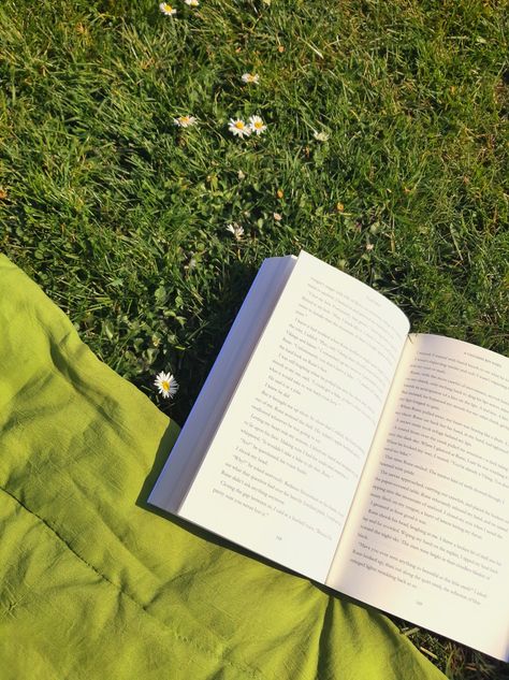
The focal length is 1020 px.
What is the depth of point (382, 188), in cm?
82.7
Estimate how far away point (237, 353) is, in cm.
70.1
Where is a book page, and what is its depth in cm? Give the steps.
Location: (302, 420)
Opposite edges: (253, 549), (350, 278)
Apparent size = √((350 − 253)² + (549 − 278)²) = 288 px
True size ≈ 19.0 cm
Distance = focal length × true size ÷ apparent size = 1020 × 19.0 ÷ 288 = 67.3 cm
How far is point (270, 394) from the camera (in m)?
0.674
